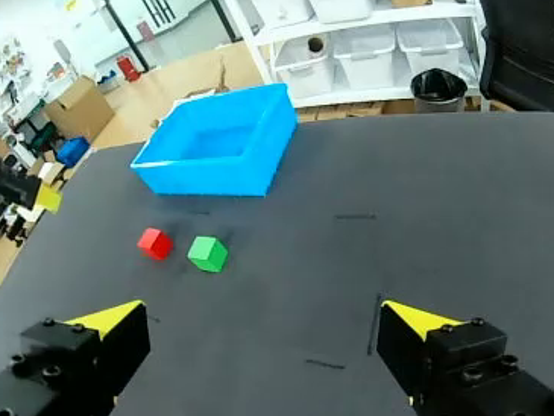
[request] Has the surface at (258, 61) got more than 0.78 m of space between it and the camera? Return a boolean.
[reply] True
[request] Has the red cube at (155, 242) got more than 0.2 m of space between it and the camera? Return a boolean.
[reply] True
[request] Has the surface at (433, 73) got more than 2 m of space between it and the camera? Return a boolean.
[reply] False
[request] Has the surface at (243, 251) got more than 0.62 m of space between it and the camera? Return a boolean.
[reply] False
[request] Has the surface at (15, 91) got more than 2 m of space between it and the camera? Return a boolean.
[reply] True
